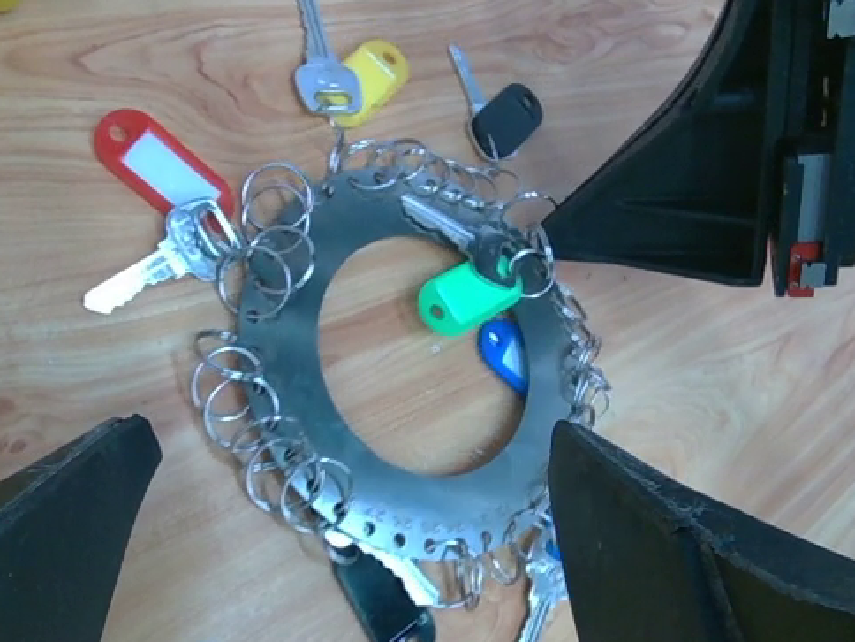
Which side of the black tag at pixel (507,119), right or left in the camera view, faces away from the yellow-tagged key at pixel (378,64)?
right

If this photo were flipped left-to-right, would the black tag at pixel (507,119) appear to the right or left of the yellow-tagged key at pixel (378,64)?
left

